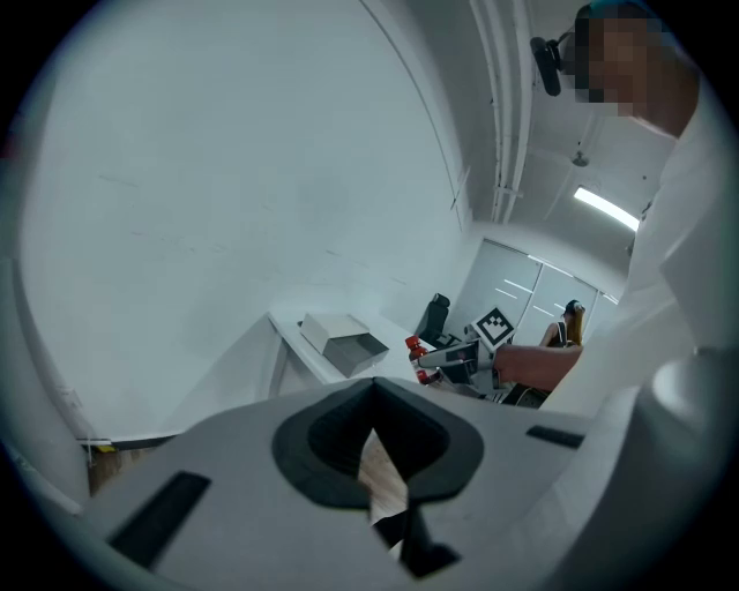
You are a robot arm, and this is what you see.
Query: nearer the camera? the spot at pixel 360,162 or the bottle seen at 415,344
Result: The bottle seen at 415,344.
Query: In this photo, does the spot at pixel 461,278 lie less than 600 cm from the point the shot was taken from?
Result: Yes.
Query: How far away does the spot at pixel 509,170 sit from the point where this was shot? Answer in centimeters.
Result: 135 cm.
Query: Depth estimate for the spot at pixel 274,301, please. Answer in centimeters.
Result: 62 cm.
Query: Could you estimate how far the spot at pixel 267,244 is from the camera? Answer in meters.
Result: 0.51 m.
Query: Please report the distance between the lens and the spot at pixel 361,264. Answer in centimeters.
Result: 93 cm.
